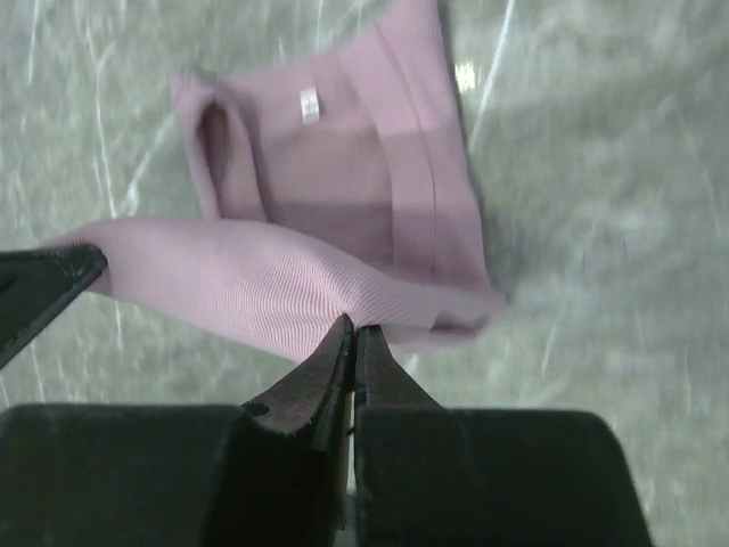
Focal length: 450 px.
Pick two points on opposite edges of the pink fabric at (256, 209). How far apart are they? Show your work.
Real size ≈ 19.4 cm
Endpoints: (97, 245), (465, 163)
Size in the image = √((465 − 97)² + (245 − 163)²) = 377 px
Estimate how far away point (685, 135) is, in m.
0.206
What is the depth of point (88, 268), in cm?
22.2
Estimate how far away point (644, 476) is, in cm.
26.5
